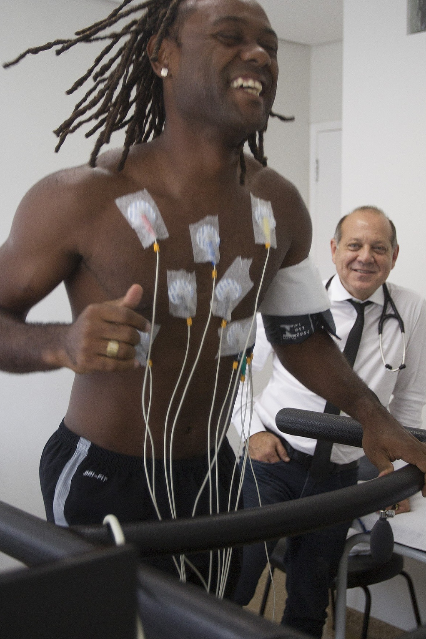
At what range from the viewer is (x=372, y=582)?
98.2 inches

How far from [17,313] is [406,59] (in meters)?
2.66

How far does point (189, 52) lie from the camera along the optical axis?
51.4 inches

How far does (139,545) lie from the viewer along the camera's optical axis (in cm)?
77

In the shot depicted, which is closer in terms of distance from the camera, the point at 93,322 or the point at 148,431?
the point at 93,322

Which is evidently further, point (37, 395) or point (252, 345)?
point (37, 395)

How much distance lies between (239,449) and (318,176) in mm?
3878

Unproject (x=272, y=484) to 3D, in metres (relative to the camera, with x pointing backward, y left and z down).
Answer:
(-2.52, -0.21, 0.58)

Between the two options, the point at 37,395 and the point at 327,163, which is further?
the point at 327,163

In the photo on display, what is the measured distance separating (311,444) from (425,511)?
433 millimetres

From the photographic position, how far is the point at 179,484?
4.56 ft

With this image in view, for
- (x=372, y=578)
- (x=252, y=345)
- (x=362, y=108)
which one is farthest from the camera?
(x=362, y=108)

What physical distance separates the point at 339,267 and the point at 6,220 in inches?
73.4

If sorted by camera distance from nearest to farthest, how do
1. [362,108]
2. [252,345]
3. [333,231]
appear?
[252,345] < [362,108] < [333,231]

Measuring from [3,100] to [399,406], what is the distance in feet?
8.08

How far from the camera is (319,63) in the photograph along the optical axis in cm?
493

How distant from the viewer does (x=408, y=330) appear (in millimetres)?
2715

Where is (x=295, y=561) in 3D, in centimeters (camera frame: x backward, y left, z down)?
(-246, -29, 83)

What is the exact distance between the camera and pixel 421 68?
3206mm

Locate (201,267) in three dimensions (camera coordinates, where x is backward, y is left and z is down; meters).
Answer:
(-1.34, 0.02, -0.10)

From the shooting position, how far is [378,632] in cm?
320

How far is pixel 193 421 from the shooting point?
1.41 m

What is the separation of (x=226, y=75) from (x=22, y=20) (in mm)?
2809
